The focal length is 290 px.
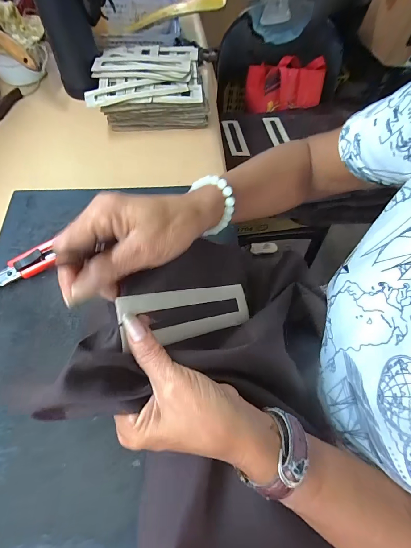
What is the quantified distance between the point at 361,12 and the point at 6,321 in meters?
1.92

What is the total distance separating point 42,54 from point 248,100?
0.55m

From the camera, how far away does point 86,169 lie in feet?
1.51

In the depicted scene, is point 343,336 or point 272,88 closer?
point 343,336

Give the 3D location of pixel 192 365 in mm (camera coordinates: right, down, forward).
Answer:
(-10, 65, 207)

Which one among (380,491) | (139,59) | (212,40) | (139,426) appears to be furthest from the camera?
(212,40)

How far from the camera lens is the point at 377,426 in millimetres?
217

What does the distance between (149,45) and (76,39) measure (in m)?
0.12

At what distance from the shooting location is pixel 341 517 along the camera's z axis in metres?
0.20

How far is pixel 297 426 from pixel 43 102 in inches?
24.07

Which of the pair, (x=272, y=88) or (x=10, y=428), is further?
(x=272, y=88)

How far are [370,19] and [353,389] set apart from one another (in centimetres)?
182.9

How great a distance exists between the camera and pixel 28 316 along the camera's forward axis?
30.2cm

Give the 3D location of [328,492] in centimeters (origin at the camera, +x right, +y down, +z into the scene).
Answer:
(8.5, 15.2, 20.6)

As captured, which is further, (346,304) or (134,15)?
(134,15)

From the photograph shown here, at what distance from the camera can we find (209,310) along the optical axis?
0.891 ft

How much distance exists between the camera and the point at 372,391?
22.4 centimetres

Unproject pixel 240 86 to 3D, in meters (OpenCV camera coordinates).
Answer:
(0.097, -0.532, 0.808)

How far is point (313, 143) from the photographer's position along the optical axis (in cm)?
31.4

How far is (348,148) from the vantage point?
0.26 metres

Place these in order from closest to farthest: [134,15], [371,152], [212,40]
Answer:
[371,152]
[134,15]
[212,40]

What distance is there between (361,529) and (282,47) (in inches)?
40.47

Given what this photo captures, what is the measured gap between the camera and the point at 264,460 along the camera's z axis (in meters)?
0.19
